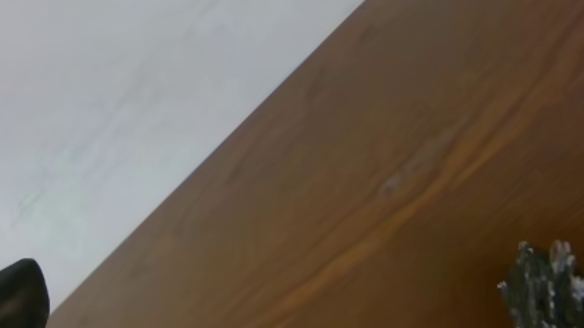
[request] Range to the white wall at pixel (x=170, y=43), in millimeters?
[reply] 554 millimeters.
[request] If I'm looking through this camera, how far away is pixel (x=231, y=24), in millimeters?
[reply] Maybe 555 millimeters.
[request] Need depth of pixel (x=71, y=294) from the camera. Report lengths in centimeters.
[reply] That's 71.3 centimeters.
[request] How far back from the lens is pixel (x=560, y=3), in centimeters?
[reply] Depth: 32.5 centimeters.
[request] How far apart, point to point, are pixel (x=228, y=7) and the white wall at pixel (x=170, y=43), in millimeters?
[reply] Roughly 85 millimeters in a straight line.
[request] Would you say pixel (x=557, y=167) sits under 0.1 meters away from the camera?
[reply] no
